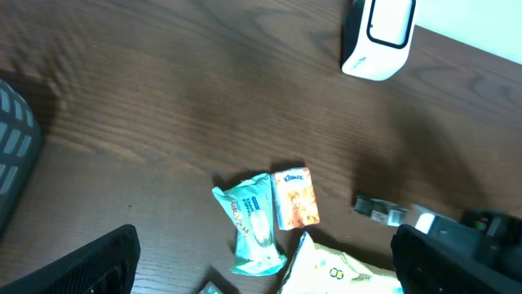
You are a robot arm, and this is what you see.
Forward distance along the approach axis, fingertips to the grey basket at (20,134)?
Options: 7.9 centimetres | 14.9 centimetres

14.9 centimetres

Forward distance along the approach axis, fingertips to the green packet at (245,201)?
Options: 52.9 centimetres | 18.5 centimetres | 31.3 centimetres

18.5 centimetres

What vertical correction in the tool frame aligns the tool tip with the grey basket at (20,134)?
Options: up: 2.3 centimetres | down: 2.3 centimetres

down: 2.3 centimetres

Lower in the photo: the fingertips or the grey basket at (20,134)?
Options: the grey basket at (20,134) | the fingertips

the fingertips

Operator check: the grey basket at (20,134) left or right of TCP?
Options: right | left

left

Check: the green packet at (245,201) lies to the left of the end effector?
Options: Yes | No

Yes

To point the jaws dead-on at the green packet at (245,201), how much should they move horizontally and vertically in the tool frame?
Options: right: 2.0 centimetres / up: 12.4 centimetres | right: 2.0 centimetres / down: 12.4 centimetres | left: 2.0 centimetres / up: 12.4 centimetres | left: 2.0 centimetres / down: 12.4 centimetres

left: 2.0 centimetres / down: 12.4 centimetres

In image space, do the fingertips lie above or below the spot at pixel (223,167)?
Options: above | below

below

